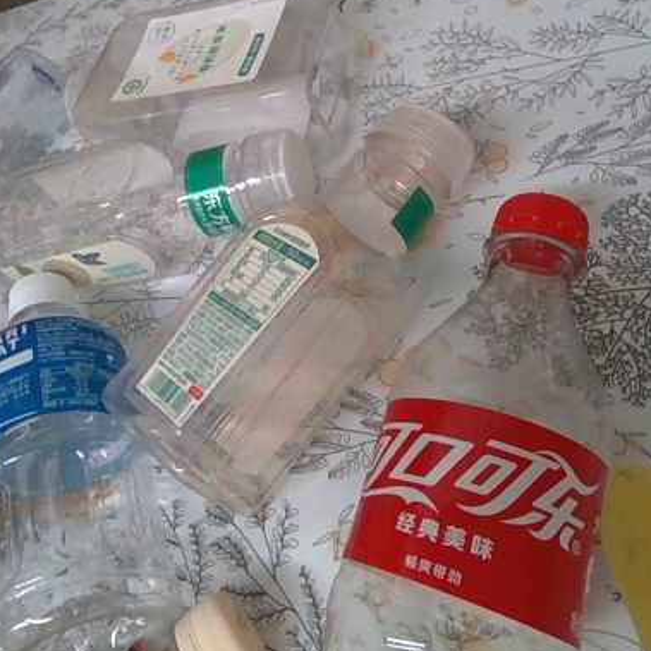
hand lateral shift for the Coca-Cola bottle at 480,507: Right by 2 in.
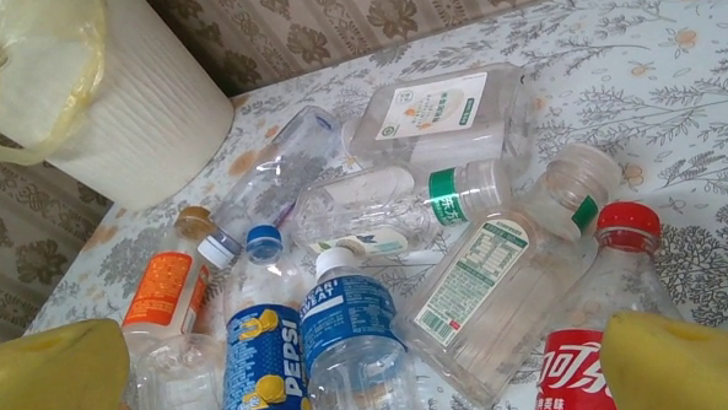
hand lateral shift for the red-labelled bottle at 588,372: Right by 4 in.
